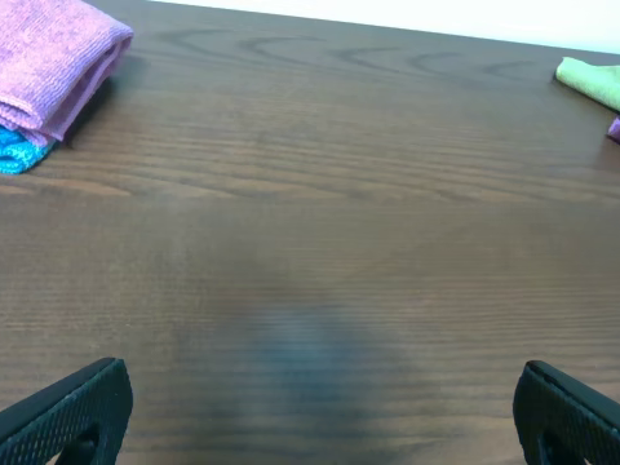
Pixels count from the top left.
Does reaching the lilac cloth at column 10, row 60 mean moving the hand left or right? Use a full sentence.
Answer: To center on the lilac cloth at column 10, row 60, the arm must translate left.
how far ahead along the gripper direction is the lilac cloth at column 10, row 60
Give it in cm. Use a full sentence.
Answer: Looking down the gripper's axis, the fingertips are behind the lilac cloth at column 10, row 60 by 23.4 cm.
